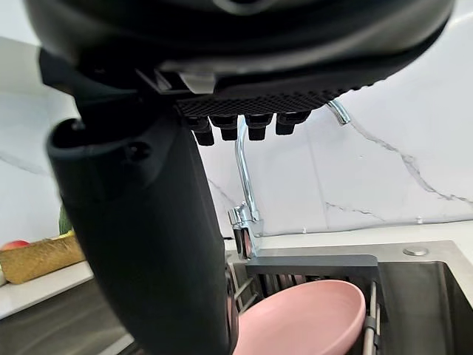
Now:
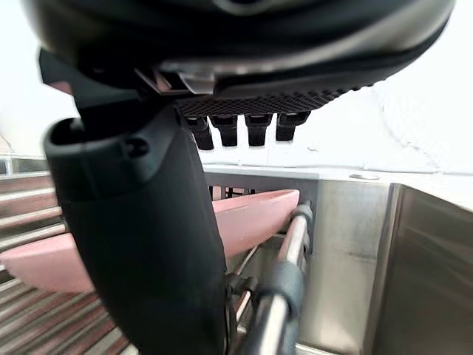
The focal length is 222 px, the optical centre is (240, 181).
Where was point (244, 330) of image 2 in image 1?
out of view
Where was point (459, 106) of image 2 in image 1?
out of view
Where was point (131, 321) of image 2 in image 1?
on the gripper
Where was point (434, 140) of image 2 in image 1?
out of view
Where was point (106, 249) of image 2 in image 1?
on the gripper
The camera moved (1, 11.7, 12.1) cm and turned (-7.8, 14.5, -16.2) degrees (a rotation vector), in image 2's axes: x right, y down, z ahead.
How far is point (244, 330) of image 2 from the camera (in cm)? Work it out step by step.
Match in image 1: out of view, so can't triangulate
Depth ≈ 9.9 cm
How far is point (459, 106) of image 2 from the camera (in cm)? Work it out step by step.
Match in image 1: out of view, so can't triangulate
Depth ≈ 31.2 cm
